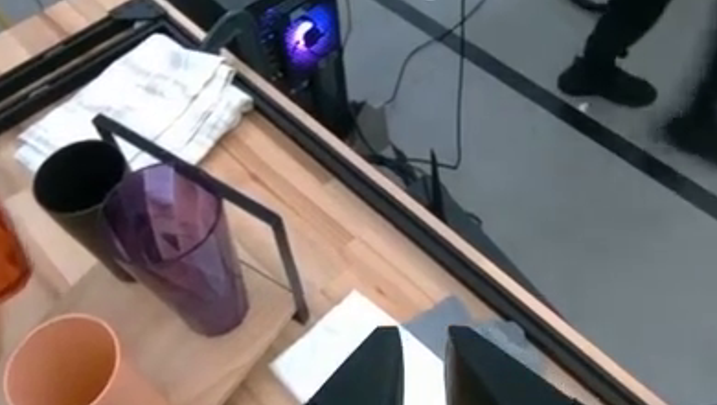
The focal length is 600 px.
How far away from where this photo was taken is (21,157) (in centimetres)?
72.1

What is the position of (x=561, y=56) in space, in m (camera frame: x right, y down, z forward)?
(0.692, -0.494, 2.056)

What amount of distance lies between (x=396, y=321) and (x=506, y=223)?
1.16m

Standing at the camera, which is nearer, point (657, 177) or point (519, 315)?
point (519, 315)

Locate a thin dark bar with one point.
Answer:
(273, 227)

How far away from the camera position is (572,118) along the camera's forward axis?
189.5cm

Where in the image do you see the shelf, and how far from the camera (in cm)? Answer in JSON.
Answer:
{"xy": [223, 370], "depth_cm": 52.3}

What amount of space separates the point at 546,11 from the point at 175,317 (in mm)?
2002

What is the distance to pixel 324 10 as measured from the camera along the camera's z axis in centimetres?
129.4

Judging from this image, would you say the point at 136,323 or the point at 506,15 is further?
the point at 506,15

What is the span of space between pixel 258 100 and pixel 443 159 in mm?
1121

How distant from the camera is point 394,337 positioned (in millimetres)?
100

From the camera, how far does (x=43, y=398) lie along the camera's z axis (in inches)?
16.26

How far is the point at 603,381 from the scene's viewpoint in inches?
21.09

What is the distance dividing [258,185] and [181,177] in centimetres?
23.0

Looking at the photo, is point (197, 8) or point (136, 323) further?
point (197, 8)

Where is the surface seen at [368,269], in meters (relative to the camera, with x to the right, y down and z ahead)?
(0.011, 0.071, 0.627)

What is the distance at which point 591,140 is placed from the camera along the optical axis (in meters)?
1.84

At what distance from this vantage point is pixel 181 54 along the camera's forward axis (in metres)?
0.78
